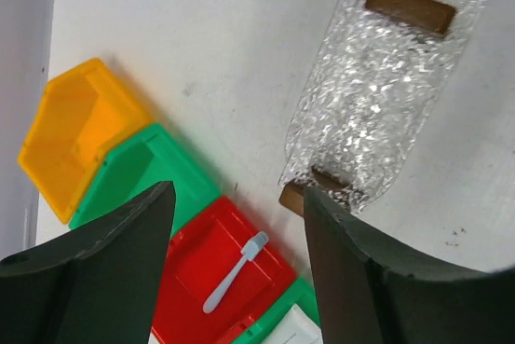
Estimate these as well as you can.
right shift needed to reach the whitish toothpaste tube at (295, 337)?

yes

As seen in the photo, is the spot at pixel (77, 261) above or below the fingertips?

below

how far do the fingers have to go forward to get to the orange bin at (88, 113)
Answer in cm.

about 28.5cm

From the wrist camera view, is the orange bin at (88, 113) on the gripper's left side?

yes

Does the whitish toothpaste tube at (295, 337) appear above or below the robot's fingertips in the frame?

below

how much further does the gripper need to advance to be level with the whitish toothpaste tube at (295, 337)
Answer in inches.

about 0.4in

